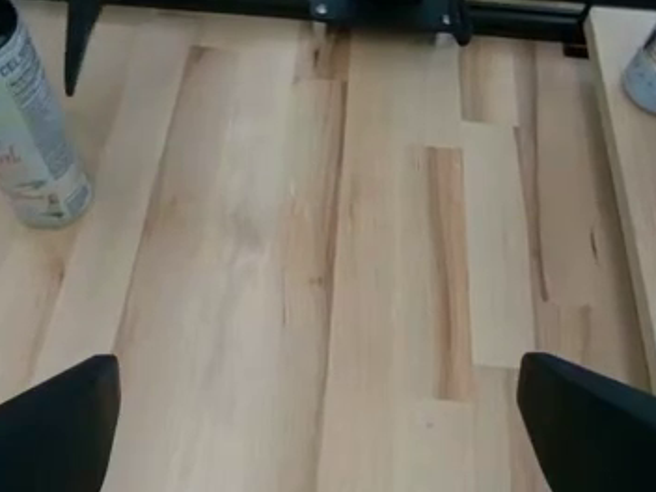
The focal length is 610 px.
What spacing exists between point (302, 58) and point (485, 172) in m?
0.18

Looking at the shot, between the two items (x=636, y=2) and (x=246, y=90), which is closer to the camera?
(x=246, y=90)

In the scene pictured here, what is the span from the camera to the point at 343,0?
524mm

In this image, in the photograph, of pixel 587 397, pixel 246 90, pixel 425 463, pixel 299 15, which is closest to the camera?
pixel 587 397

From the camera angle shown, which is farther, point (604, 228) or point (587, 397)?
point (604, 228)

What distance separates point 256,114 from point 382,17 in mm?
138

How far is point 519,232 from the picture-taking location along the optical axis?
45.2cm

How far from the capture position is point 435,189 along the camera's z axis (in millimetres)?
465

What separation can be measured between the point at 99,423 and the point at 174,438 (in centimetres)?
28.3

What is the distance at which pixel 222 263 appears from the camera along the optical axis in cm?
41.7

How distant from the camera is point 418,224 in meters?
0.45

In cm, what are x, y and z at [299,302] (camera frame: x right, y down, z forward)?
(-2.0, 3.9, 40.8)

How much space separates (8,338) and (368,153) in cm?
29.1

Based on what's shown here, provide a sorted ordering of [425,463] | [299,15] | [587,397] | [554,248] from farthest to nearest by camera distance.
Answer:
[299,15] > [554,248] > [425,463] > [587,397]

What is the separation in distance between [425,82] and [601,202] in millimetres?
167

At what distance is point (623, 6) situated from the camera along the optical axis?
1.868 ft

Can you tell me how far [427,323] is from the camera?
40.9 centimetres

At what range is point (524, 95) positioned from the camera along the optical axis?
0.52m

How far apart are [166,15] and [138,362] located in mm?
324

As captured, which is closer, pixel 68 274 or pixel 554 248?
pixel 68 274

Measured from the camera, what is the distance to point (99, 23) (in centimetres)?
52.6

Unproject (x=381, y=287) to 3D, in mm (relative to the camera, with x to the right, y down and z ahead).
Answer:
(35, 29, 419)

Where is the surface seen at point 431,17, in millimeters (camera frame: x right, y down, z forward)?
(85, -191, 525)
